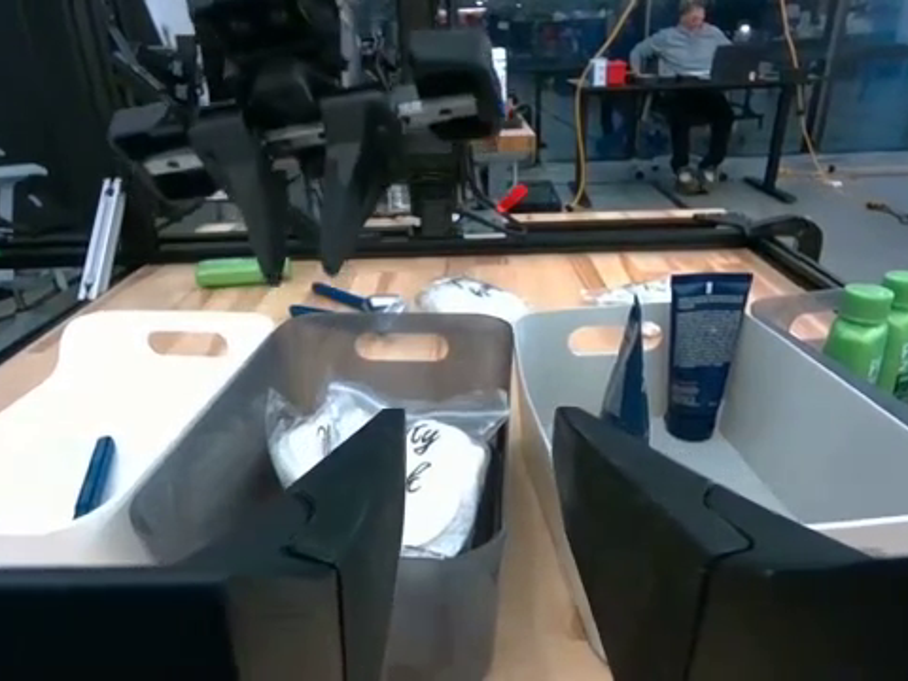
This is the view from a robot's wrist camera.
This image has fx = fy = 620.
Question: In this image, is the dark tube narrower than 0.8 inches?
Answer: no

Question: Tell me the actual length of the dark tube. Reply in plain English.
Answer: The object referred to as the dark tube is roughly 4.0 inches long.

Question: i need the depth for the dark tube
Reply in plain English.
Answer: Measured from the camera, the dark tube is 14.0 inches away.

